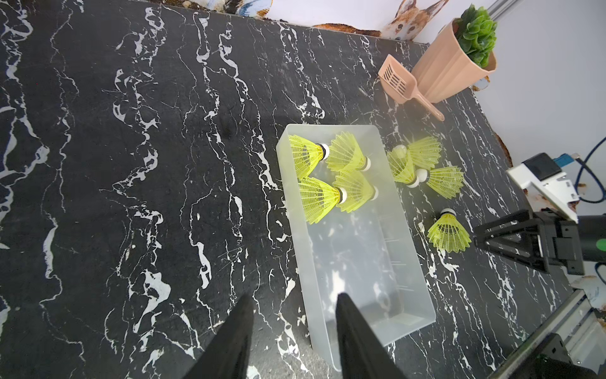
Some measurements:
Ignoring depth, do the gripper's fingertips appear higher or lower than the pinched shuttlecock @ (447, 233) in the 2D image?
In the 2D image, the gripper's fingertips appear lower than the pinched shuttlecock @ (447, 233).

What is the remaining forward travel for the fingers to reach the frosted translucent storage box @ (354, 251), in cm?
Roughly 19.7 cm ahead of the tips.

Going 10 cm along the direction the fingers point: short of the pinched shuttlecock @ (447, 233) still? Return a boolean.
true

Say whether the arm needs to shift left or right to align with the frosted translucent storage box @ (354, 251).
That's right.

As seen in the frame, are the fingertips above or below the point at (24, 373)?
The fingertips appear above the point at (24, 373) in the frame.

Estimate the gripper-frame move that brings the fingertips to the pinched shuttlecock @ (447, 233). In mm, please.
Using the gripper's own axes, the move from the fingertips to the pinched shuttlecock @ (447, 233) is 292 mm to the right, 175 mm down and 263 mm forward.

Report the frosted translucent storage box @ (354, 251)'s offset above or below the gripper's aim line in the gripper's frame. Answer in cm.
For the arm to point straight at the frosted translucent storage box @ (354, 251), its up/down shift in the end effector's frame is 15.6 cm down.

